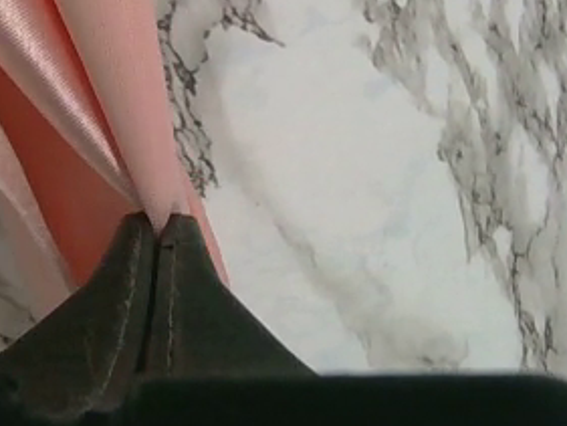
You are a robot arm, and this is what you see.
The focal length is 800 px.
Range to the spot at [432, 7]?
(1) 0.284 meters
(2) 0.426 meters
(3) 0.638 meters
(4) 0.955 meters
(1)

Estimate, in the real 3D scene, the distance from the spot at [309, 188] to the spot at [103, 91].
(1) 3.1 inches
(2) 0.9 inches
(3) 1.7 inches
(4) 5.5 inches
(4)

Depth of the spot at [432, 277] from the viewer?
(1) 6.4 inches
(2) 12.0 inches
(2)

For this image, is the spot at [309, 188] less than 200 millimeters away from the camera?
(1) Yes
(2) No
(2)

